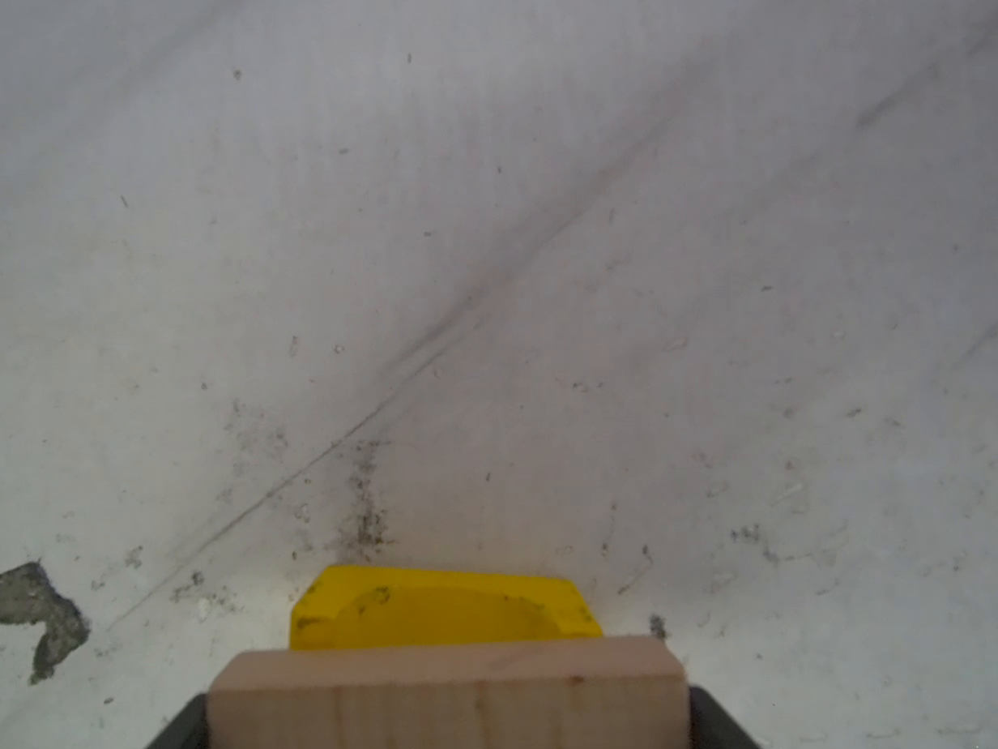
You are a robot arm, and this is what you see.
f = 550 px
does the gripper need to shift left to line up with the bare wood block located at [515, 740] No
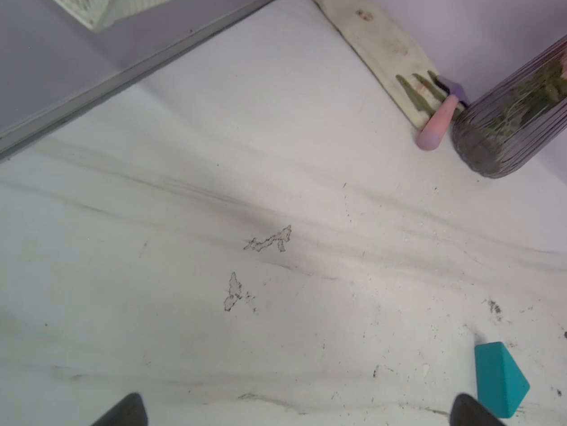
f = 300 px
does the gripper need to shift left to line up with the teal triangle No
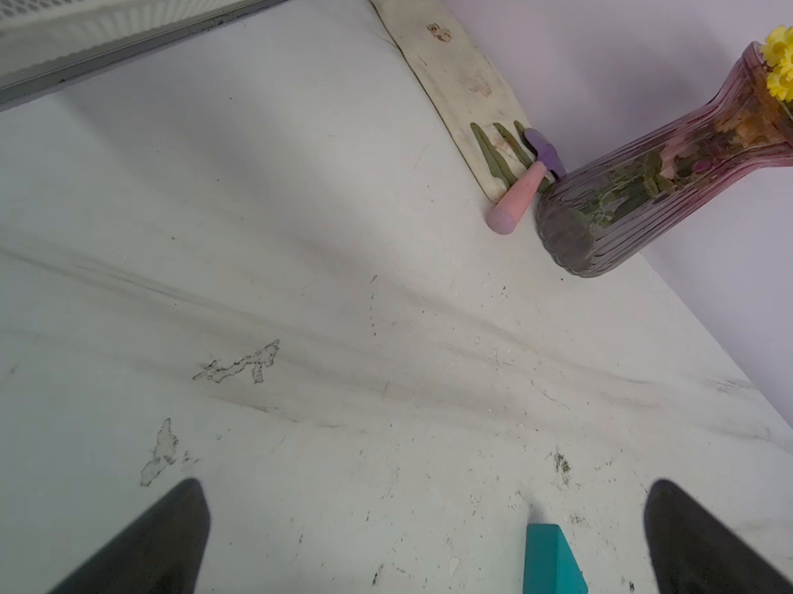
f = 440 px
does the gripper need to shift left to line up with the teal triangle No
